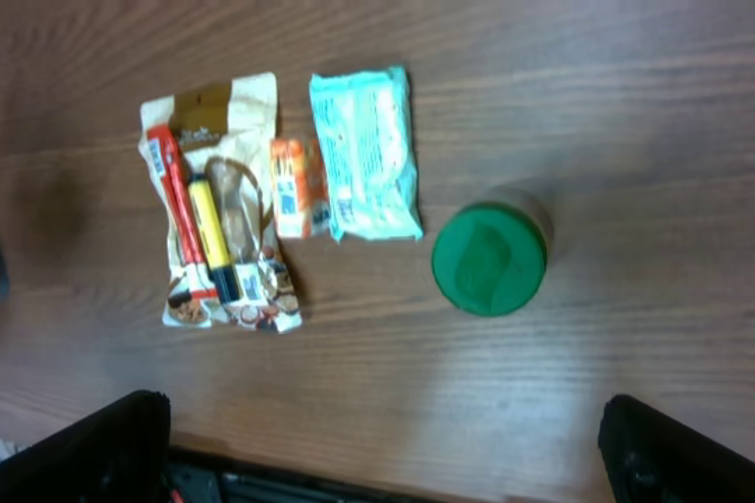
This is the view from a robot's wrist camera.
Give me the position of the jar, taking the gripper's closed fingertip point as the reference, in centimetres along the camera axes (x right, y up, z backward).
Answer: (5.9, 2.9, -16.3)
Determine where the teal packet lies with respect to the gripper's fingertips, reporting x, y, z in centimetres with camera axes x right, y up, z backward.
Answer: (-1.5, 10.5, -24.0)
